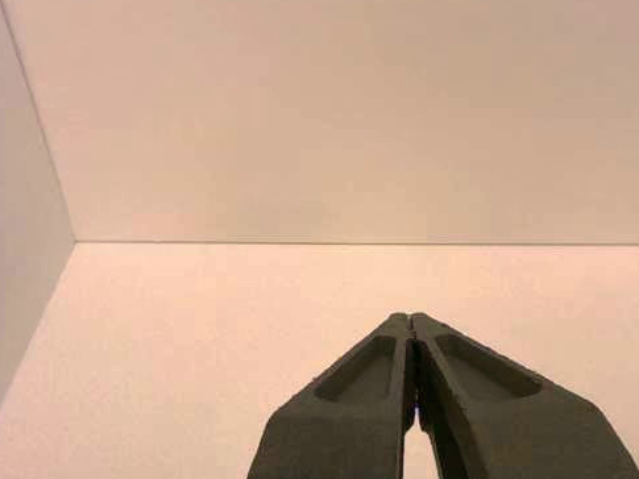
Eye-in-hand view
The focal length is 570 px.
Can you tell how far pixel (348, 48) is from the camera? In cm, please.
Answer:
About 48.2 cm from the camera.
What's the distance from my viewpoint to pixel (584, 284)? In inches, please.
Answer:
I'd estimate 22.1 in.
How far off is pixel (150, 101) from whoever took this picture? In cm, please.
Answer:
Close to 52.7 cm.
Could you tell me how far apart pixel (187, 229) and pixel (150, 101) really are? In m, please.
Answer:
0.148 m
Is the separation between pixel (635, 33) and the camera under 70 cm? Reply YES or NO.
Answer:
YES
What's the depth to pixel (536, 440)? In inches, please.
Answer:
Depth: 3.0 in.
